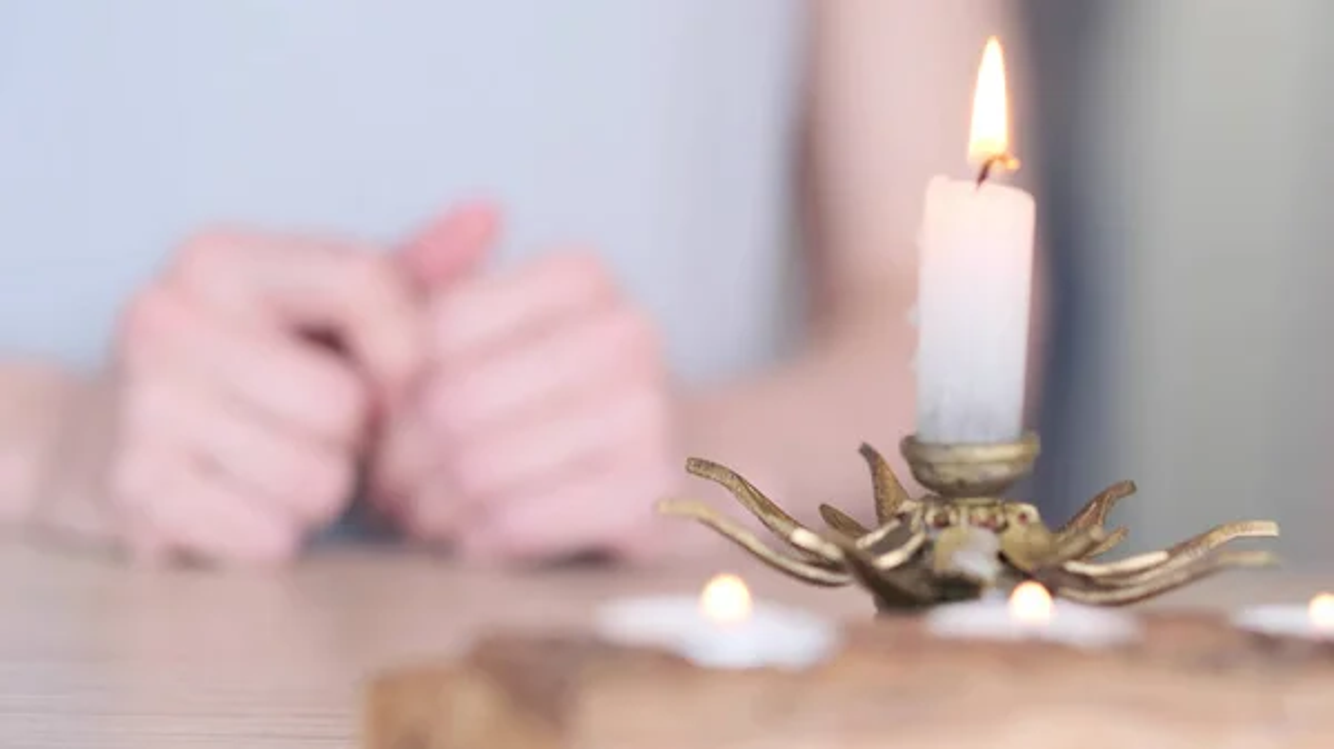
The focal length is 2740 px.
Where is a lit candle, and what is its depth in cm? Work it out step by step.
Position in the image: (974, 283)
Opposite edges: (966, 438), (992, 38)
Span in the image = √((992 - 966)² + (438 - 38)²) = 401 px
Physical span ≈ 7.3 cm
Distance = focal length · physical span / span in the image = 2740 · 7.3 / 401 = 49.9 cm
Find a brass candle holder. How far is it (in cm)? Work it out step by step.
Position in the image: (966, 536)
Opposite edges: (659, 510), (1272, 558)
Span in the image = √((1272 - 659)² + (558 - 510)²) = 615 px
Physical span ≈ 11.2 cm
Distance = focal length · physical span / span in the image = 2740 · 11.2 / 615 = 49.9 cm
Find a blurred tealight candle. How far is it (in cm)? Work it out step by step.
Position in the image: (721, 627)
Opposite edges: (596, 614), (837, 641)
Span in the image = √((837 - 596)² + (641 - 614)²) = 243 px
Physical span ≈ 4.1 cm
Distance = focal length · physical span / span in the image = 2740 · 4.1 / 243 = 46.2 cm
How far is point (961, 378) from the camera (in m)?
0.502
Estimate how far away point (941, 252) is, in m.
0.503
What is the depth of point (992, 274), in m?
0.502
